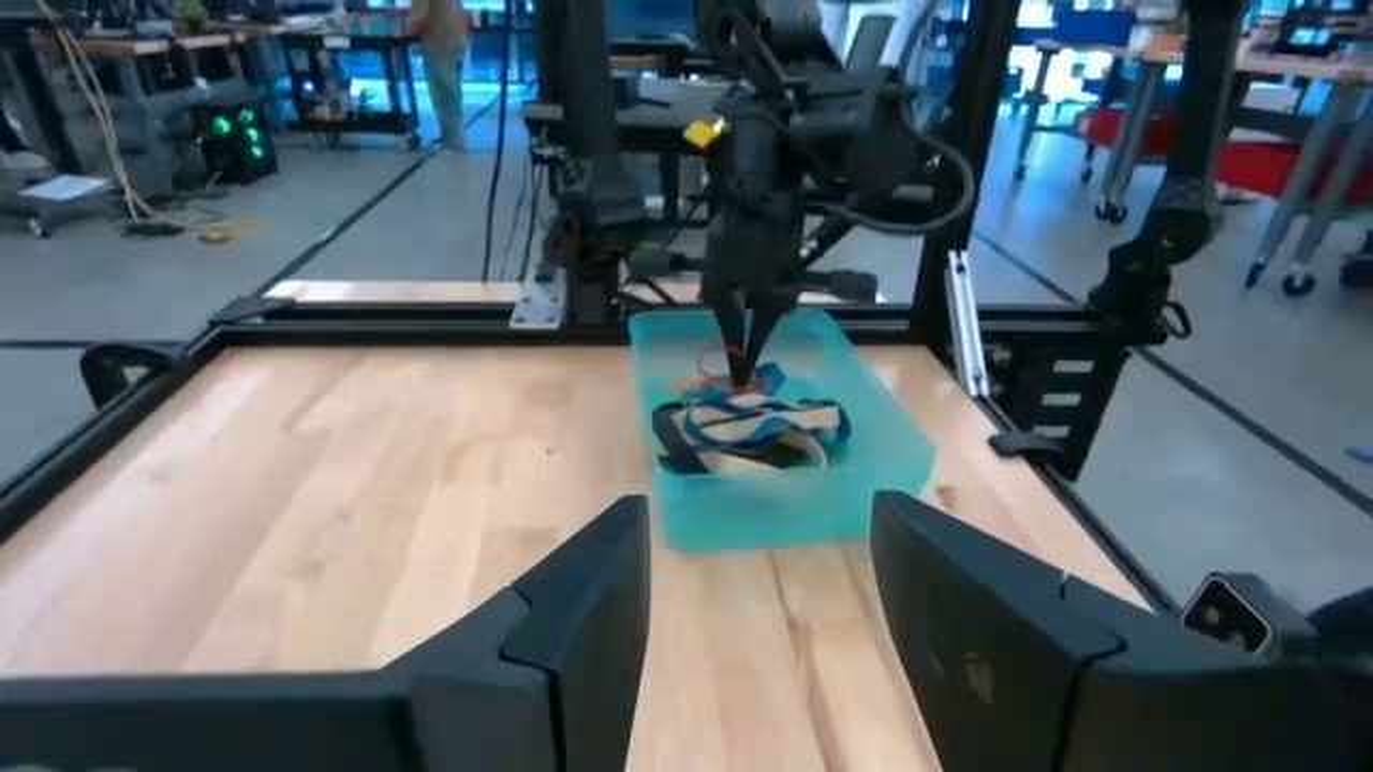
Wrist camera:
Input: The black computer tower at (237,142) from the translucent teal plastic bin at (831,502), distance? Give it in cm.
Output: 519.8 cm
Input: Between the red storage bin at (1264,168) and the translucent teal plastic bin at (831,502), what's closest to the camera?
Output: The translucent teal plastic bin
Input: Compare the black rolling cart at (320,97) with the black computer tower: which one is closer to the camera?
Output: The black computer tower
